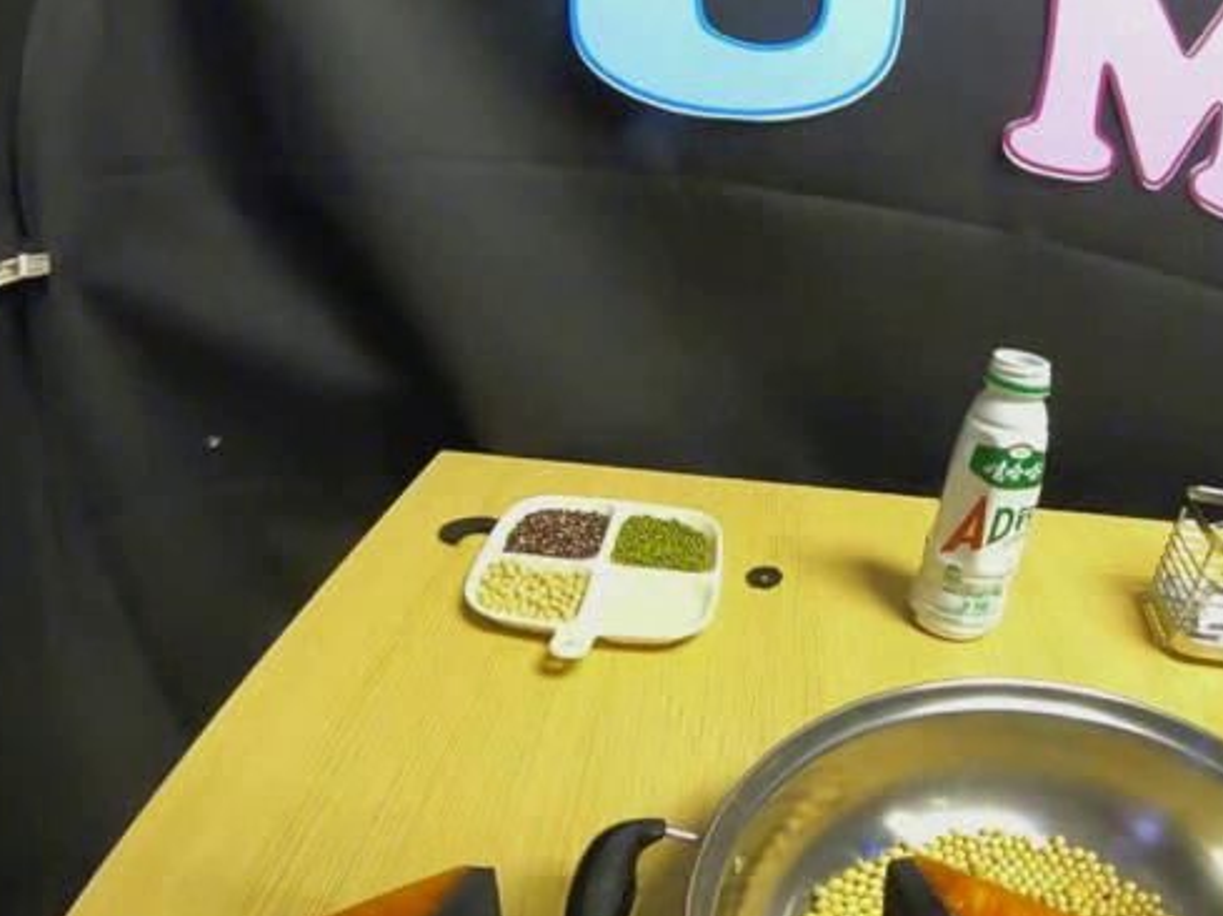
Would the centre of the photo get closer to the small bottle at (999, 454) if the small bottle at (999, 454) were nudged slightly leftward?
Yes.
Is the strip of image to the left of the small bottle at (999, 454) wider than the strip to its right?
Yes.
